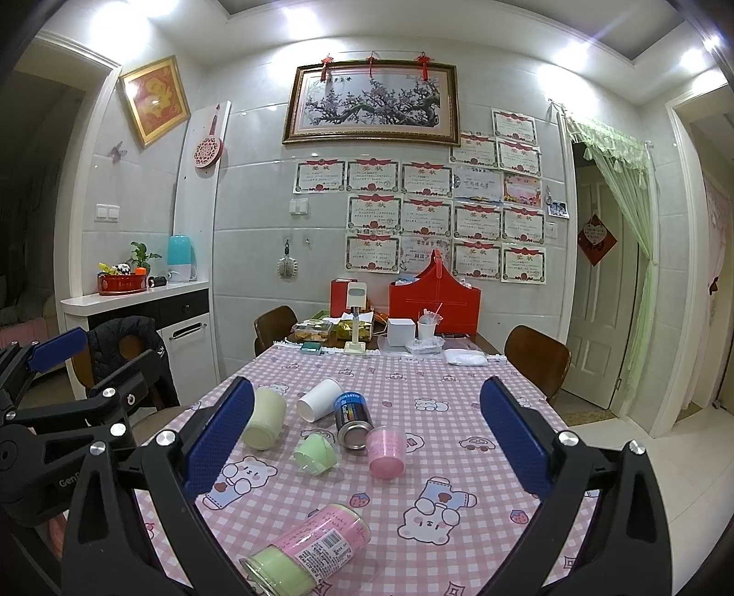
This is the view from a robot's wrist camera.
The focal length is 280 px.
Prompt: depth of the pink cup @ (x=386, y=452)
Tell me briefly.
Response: Maybe 37 centimeters.

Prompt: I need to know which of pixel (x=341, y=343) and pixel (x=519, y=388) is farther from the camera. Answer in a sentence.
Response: I'd go with pixel (x=341, y=343).

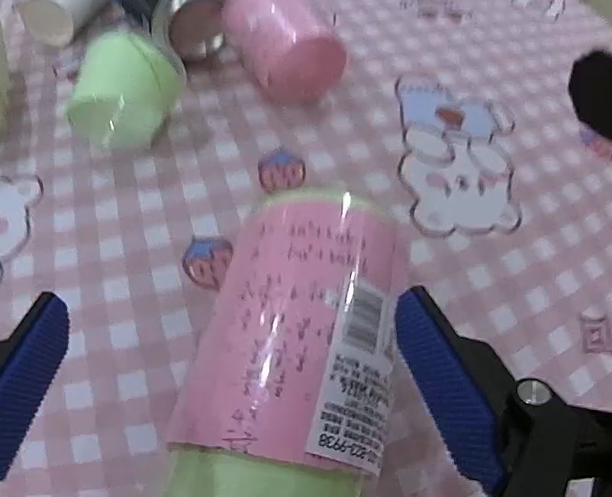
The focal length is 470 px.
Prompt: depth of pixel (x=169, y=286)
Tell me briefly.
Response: Maybe 21 centimeters.

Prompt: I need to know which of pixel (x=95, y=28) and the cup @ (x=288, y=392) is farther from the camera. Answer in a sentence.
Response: I'd go with pixel (x=95, y=28).

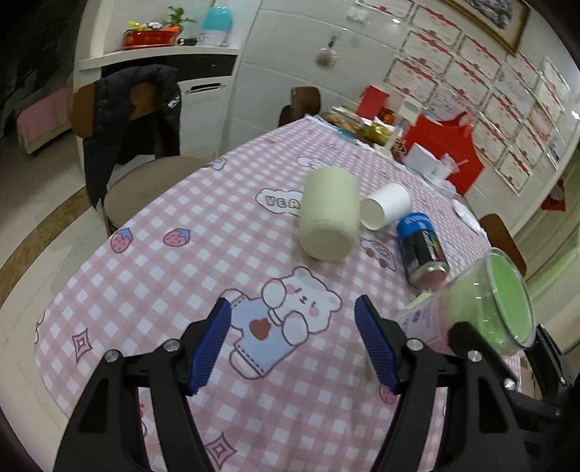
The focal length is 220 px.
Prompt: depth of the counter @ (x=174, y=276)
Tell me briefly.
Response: Maybe 19 centimeters.

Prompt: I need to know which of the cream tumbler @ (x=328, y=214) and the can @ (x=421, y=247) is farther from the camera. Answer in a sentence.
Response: I'd go with the can.

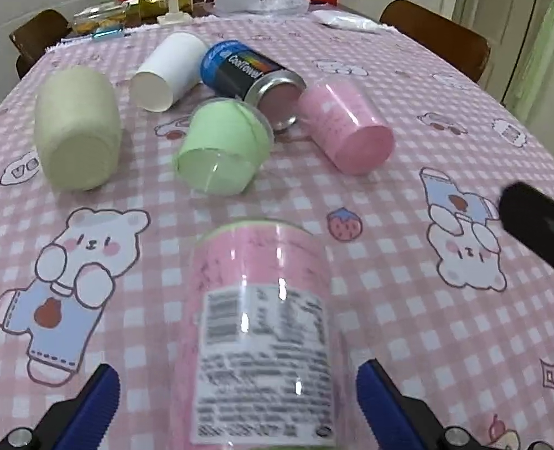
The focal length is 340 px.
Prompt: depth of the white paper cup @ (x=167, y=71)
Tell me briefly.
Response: Maybe 31 centimeters.

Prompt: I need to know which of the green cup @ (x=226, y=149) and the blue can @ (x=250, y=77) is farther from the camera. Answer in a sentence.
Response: I'd go with the blue can.

